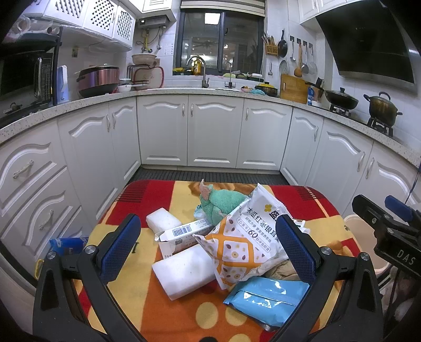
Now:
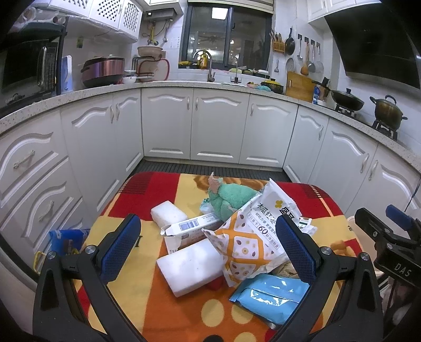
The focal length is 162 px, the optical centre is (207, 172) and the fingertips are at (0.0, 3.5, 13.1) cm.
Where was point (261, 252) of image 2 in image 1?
[251, 255]
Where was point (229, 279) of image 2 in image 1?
[221, 282]
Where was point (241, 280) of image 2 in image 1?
[233, 283]
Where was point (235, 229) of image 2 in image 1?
[225, 234]
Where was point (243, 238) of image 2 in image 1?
[232, 243]
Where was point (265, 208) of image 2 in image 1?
[255, 212]
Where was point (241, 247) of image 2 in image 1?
[231, 251]
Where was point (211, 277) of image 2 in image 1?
[204, 280]
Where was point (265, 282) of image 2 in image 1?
[258, 285]
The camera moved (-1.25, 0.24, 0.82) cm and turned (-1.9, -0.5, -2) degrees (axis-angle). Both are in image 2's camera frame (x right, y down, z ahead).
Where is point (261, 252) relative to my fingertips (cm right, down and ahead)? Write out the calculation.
Same point in image 1: (251, 255)
Lens distortion: too large to triangulate
Estimated depth ≈ 16.9 cm
Right of the camera ≈ 6.4 cm
Down from the camera ≈ 9.6 cm
From the fingertips = (right, down, depth) − fingertips = (6.4, 9.6, 16.9) − (0.0, 3.5, 13.1) = (6.4, 6.1, 3.8) cm
Between the fingers? no
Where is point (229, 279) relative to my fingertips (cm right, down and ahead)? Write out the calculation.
Same point in image 1: (221, 282)
Lens distortion: too large to triangulate
Estimated depth ≈ 16.9 cm
Right of the camera ≈ 2.6 cm
Down from the camera ≈ 13.4 cm
From the fingertips = (right, down, depth) − fingertips = (2.6, 13.4, 16.9) − (0.0, 3.5, 13.1) = (2.6, 9.9, 3.8) cm
Between the fingers? no
